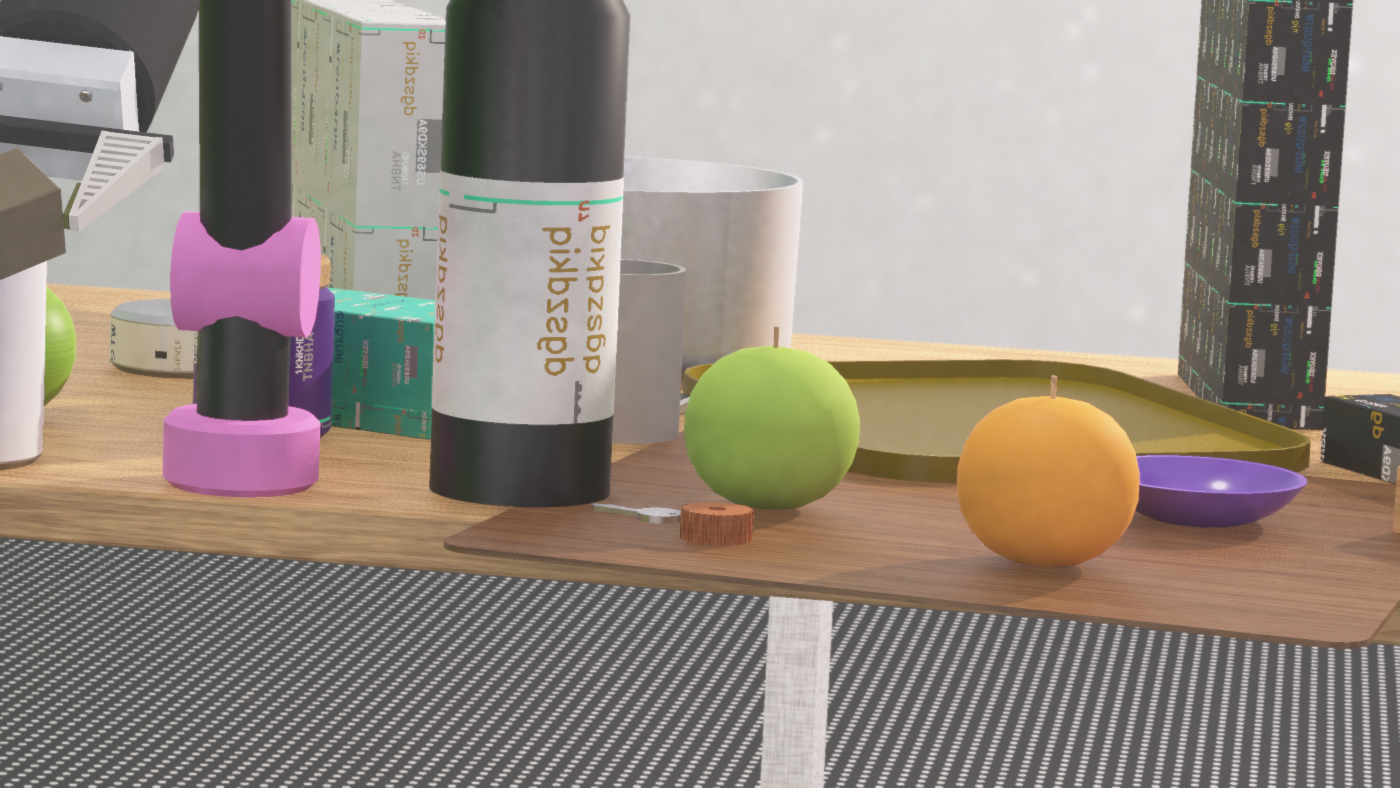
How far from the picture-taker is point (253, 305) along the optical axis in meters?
1.882

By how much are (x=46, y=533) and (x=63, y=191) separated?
4032 mm

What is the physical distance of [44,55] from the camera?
1475 mm

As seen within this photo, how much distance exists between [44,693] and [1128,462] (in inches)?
125.35

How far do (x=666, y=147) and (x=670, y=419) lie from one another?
3.597 m

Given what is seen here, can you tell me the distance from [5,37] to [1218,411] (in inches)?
36.19

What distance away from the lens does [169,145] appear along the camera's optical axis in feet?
4.822

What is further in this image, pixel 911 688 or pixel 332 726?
pixel 911 688

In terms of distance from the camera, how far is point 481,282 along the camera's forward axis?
6.132 ft

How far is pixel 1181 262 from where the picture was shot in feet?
18.158

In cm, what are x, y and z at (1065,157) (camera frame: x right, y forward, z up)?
(51.2, 554.7, 33.1)

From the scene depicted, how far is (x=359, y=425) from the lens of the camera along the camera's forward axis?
2093 millimetres

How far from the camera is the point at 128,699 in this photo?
4772 mm

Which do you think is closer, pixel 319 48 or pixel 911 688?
pixel 319 48

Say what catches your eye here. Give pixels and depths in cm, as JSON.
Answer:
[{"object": "bowl", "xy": [1212, 490], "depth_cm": 196.6}, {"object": "key", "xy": [642, 513], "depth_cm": 186.0}]

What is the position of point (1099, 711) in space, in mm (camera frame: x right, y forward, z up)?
(499, 4942, -396)

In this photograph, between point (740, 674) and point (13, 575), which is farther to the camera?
point (13, 575)

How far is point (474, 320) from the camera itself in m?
1.873
